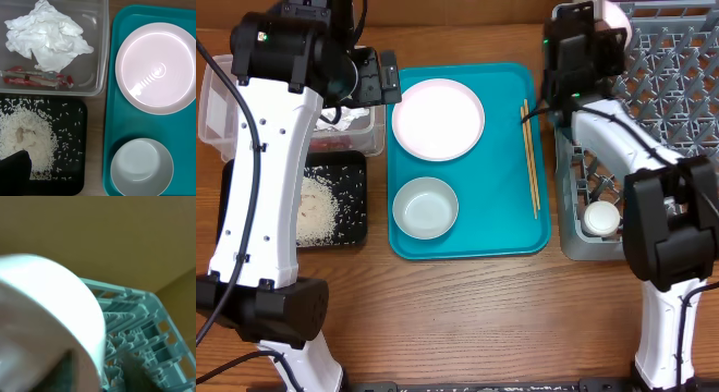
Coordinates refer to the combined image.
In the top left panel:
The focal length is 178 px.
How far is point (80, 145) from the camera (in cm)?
36.9
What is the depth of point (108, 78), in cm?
36.2
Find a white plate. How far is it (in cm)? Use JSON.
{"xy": [160, 66], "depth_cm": 37.7}
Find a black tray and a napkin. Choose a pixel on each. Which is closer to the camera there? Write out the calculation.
Black tray: at (76, 162), depth ≈ 36.9 cm
Napkin: at (45, 35), depth ≈ 32.6 cm
Depths: 32.6 < 36.9
Closer: napkin
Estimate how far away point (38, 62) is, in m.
0.32
